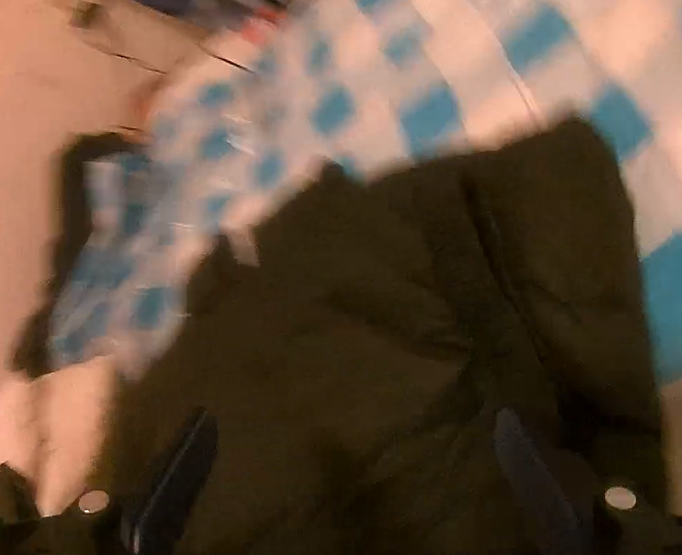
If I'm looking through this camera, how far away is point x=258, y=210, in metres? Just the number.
0.514

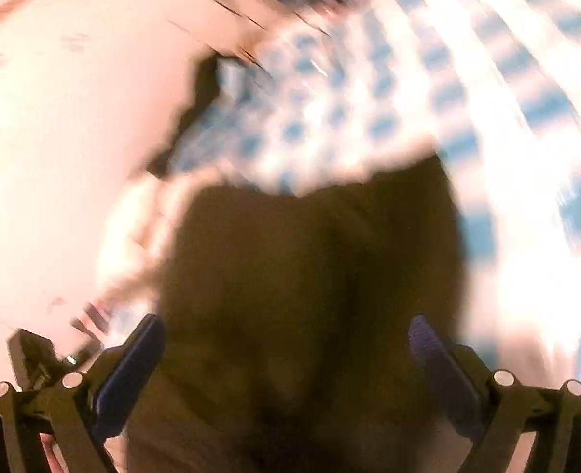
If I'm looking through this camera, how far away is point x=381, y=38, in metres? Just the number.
0.479

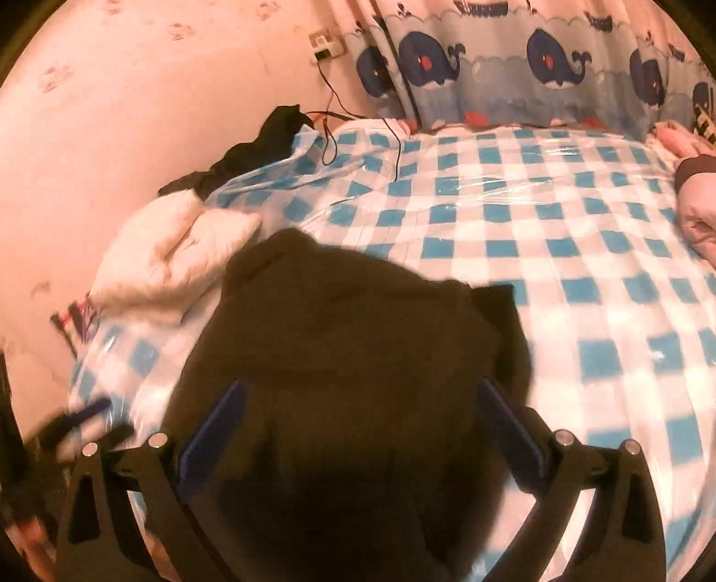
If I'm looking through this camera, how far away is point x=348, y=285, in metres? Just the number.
0.214

